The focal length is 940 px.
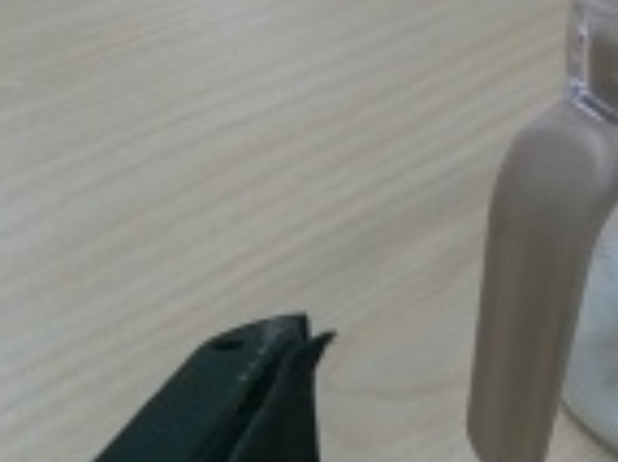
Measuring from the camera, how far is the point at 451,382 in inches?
8.19

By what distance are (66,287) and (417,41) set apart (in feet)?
0.483

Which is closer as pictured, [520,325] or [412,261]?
[520,325]

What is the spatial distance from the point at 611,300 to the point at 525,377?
0.101 ft

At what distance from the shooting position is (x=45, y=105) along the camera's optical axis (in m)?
0.306

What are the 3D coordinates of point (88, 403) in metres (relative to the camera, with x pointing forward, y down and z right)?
(0.214, 0.037, -0.045)

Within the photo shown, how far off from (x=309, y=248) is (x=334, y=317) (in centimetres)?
2.6

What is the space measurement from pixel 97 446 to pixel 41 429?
13 mm

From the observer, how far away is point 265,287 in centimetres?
23.8

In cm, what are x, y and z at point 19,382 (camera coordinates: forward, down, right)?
(22.1, 3.3, -6.1)

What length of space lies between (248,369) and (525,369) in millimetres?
69

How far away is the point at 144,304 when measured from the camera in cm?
23.6

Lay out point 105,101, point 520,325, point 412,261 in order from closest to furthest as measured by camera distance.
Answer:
1. point 520,325
2. point 412,261
3. point 105,101

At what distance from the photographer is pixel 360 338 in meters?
0.221

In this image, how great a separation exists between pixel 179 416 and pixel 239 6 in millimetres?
286

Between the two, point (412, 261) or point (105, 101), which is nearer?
point (412, 261)

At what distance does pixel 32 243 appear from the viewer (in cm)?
25.7

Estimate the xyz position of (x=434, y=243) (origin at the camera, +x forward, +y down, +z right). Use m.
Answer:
(0.244, 0.003, 0.033)

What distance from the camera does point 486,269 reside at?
142 mm

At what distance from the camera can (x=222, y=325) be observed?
0.229 meters

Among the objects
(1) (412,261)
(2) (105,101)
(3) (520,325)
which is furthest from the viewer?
(2) (105,101)

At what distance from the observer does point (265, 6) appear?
348 millimetres
